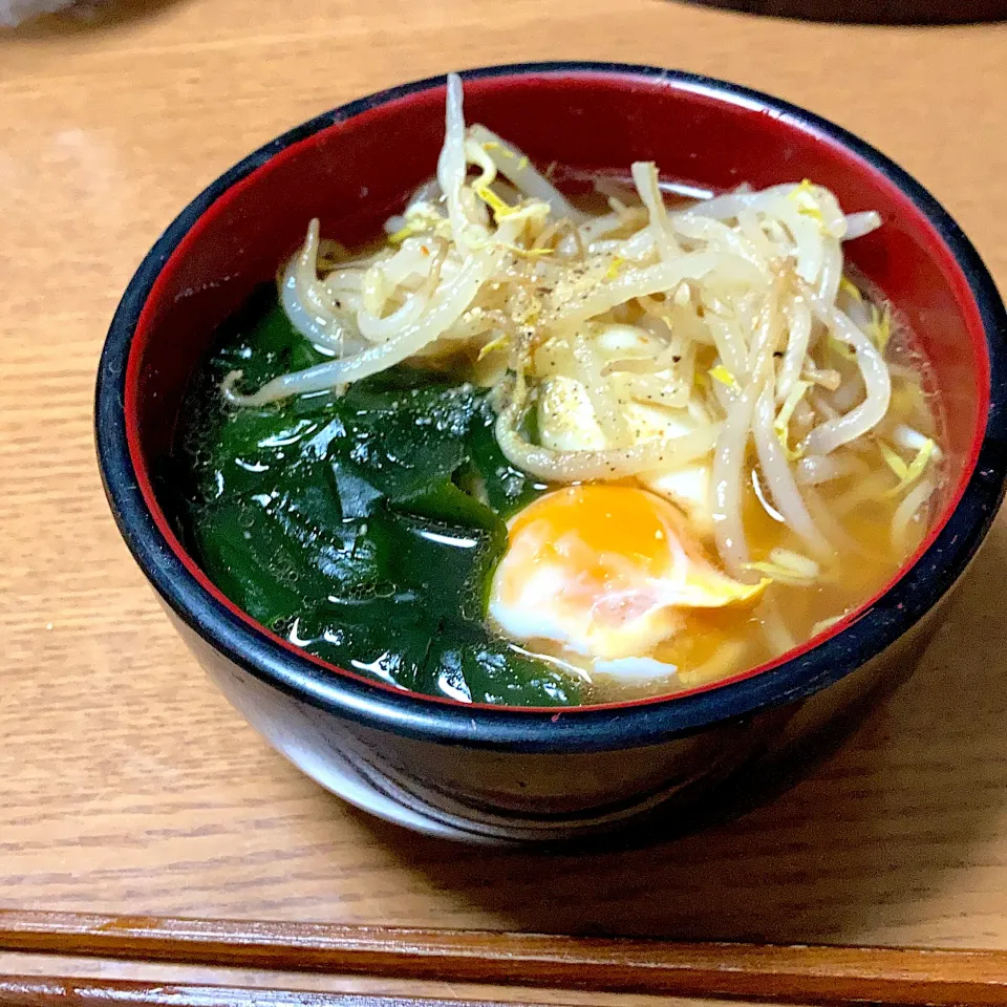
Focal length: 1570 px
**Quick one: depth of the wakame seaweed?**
22.0 centimetres

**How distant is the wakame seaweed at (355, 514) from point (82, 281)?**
8.6 centimetres

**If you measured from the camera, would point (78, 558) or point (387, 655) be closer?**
point (387, 655)

